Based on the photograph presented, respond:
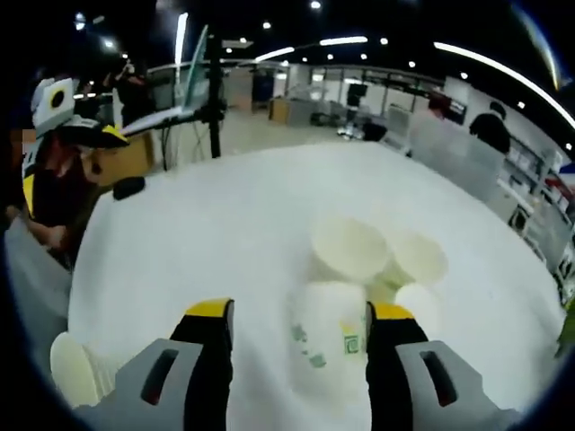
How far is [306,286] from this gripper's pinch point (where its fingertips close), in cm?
1.3

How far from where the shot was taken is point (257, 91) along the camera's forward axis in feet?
15.53

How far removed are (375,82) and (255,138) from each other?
3.80 metres

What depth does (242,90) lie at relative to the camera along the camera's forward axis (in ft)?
15.33

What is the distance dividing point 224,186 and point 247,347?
31.6 centimetres

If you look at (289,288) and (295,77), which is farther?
(295,77)

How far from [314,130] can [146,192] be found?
4806 millimetres

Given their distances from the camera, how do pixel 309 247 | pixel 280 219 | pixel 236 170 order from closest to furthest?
pixel 309 247 < pixel 280 219 < pixel 236 170

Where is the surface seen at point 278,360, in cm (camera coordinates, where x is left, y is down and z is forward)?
(1.8, 13.1, 13.8)

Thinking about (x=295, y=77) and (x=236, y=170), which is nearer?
(x=236, y=170)

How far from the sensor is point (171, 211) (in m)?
0.29

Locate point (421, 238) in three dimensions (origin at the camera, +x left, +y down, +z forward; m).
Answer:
(-0.133, 0.022, 0.171)

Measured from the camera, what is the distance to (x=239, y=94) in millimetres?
4750

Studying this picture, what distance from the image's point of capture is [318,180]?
434mm

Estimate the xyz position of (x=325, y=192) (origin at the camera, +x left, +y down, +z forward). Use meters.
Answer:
(-0.060, -0.053, 0.392)

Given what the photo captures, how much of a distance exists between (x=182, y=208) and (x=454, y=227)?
0.59 meters

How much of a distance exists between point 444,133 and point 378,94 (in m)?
4.95

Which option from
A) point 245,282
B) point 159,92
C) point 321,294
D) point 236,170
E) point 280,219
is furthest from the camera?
point 159,92

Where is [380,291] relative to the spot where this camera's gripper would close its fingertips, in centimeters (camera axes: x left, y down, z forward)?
(-5.3, 0.2, 0.3)

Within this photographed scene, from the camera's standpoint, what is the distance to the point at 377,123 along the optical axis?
12.068 feet

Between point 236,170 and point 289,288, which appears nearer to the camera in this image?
point 289,288

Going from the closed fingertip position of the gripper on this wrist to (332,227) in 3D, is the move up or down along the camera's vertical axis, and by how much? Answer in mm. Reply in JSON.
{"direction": "up", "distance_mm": 47}

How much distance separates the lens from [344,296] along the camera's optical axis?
130 millimetres

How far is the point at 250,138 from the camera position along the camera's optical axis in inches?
136.71

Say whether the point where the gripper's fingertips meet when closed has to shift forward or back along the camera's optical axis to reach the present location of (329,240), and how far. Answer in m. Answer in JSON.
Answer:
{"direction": "forward", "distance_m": 0.033}

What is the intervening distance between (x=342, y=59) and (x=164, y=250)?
605.1cm

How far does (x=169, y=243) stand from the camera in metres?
0.23
